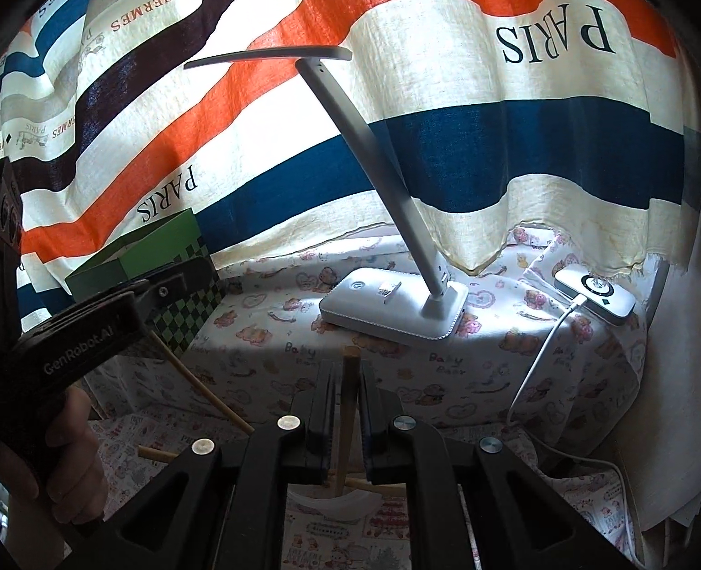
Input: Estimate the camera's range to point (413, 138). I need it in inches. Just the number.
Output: 6.1
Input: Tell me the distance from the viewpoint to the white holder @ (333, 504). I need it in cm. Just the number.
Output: 16.0
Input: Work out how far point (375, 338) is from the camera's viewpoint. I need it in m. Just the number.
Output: 0.244
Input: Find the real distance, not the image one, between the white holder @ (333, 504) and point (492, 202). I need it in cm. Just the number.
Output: 23.8
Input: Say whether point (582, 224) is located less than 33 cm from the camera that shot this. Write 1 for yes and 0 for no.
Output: 1
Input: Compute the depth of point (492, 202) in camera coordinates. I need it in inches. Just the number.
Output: 6.2
